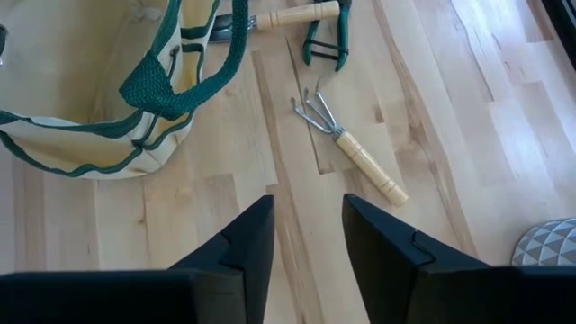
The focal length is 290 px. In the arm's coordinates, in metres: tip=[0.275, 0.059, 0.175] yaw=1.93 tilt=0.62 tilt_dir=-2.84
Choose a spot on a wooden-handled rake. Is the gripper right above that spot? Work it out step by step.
Wooden-handled rake: at (349, 147)
Going straight down, the gripper lands at: (290, 228)
Offset right in the image ≈ 0.062 m
Offset up in the image ≈ 0.082 m
Image right, in the arm's axes = (cos(yaw), sin(yaw)) = (cos(1.93), sin(1.93)) = (-0.352, 0.936)
Image up, in the arm's axes = (-sin(yaw), cos(yaw)) = (-0.936, -0.352)
Move = offset right · image right + offset up · image up = 0.062 · (-0.352, 0.936) + 0.082 · (-0.936, -0.352) = (-0.099, 0.029) m
Target = tip + move = (0.275, 0.059) + (-0.099, 0.029) = (0.176, 0.088) m
Distance to move = √((-0.099)² + 0.029²) = 0.103 m
Lined up (within 0.02 m)? 0.103 ≥ 0.02, so no
